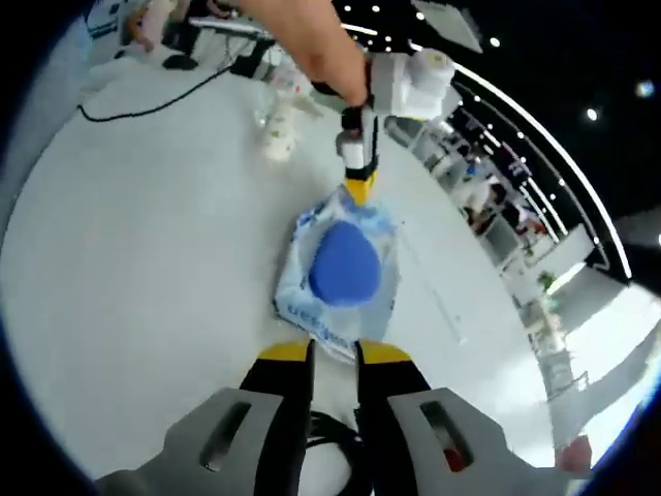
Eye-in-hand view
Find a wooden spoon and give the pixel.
no wooden spoon in this image
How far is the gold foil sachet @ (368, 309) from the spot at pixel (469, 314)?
gold foil sachet not found
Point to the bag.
(294, 300)
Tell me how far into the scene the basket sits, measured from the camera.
no basket visible
